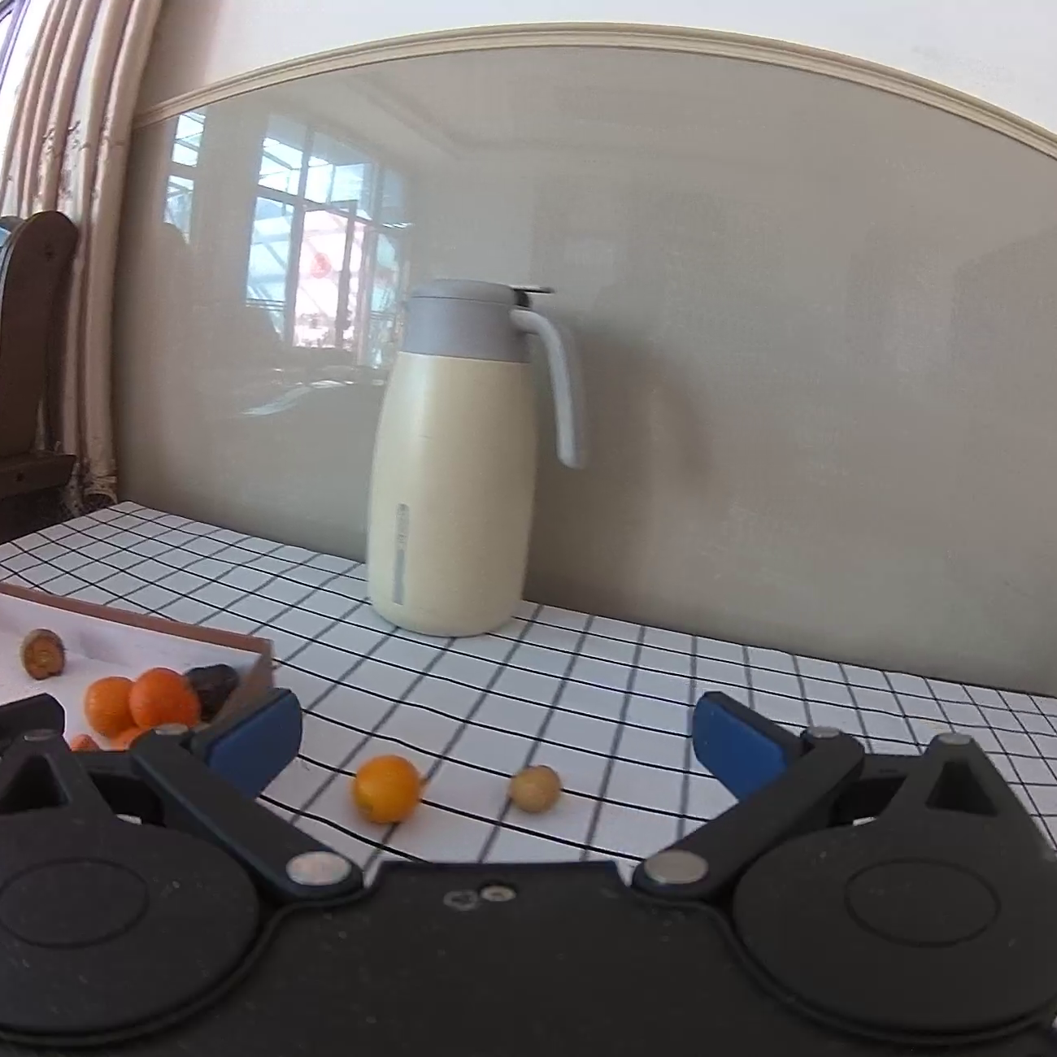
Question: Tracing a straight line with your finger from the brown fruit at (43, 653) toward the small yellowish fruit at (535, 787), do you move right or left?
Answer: right

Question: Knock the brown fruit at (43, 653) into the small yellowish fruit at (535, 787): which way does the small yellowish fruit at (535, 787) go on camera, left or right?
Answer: right

